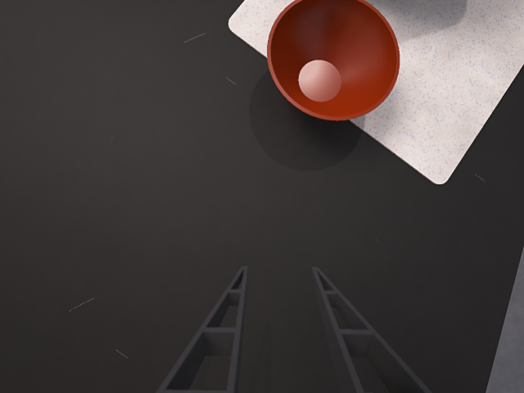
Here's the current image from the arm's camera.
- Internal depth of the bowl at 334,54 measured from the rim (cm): 3.4cm
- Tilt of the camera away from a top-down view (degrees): 5°
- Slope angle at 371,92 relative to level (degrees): 54°
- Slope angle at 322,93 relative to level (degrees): 0°
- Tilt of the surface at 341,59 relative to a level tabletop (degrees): 42°
